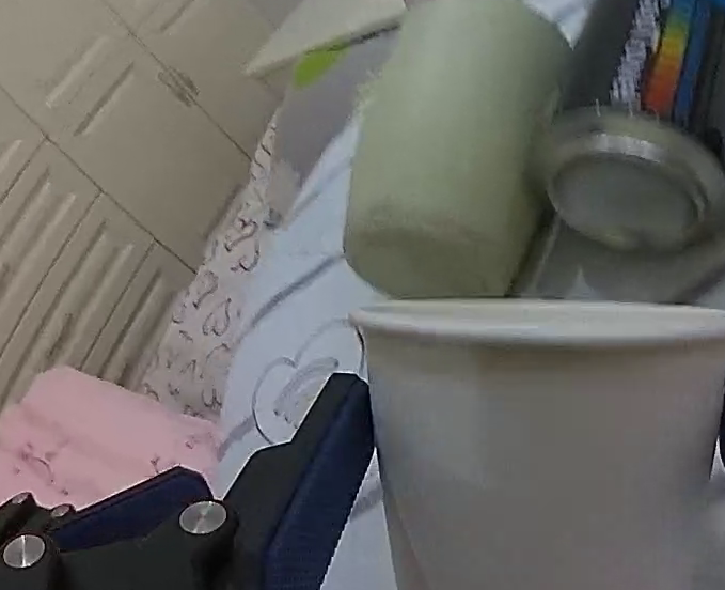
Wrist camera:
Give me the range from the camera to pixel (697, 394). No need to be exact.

approximately 9 centimetres

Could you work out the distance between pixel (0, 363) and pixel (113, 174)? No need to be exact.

approximately 60 centimetres

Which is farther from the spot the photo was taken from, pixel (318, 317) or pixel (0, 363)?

pixel (0, 363)

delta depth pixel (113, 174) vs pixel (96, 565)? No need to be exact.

approximately 167 centimetres

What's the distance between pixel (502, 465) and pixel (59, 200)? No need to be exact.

approximately 179 centimetres

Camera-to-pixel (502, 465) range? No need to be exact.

approximately 9 centimetres

